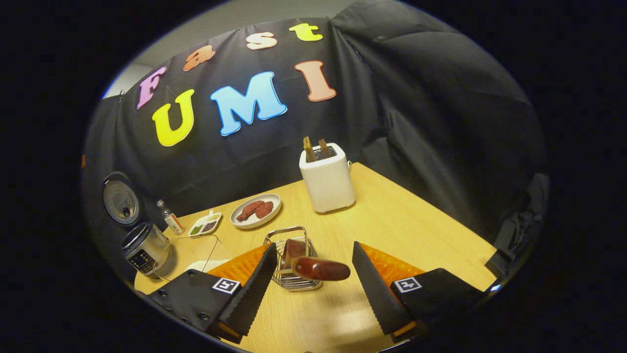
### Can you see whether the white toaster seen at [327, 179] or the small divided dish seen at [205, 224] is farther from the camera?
the small divided dish

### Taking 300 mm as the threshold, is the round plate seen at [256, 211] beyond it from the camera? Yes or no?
yes

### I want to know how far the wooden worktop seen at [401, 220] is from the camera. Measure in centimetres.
approx. 29.6 cm

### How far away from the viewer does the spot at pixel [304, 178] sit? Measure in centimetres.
approx. 38.6 cm

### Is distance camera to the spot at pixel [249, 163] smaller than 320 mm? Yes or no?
no

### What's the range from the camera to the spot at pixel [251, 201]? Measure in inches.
approx. 23.8 in

